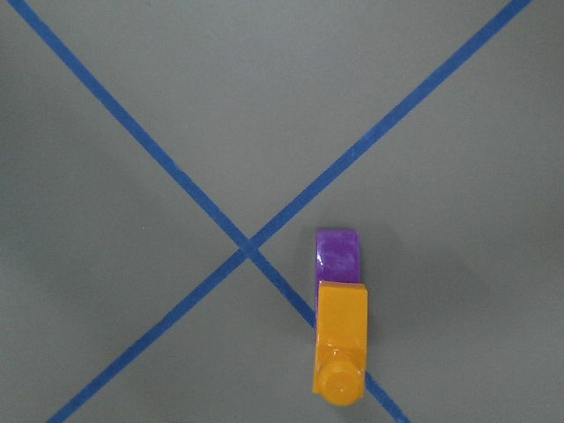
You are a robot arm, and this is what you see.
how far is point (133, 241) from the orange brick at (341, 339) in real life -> Around 18.1 centimeters.
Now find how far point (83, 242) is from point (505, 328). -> Best guess: 33.8 centimeters.
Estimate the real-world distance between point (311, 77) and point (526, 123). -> Somewhere around 15.9 centimeters.
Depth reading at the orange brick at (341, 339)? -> Roughly 25.3 centimeters.
